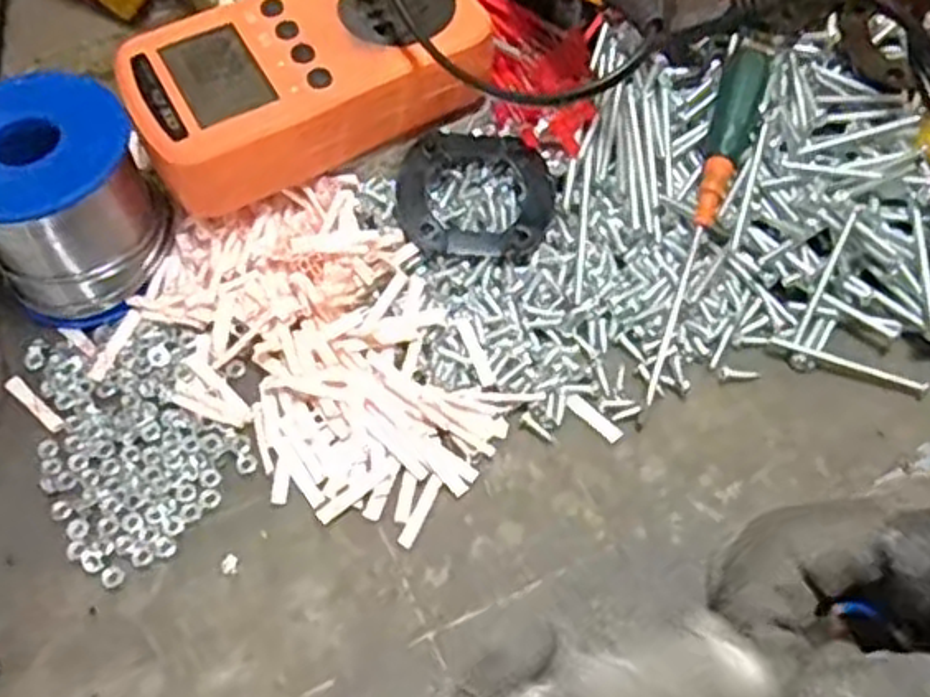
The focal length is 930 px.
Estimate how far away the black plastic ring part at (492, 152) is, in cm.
34.7
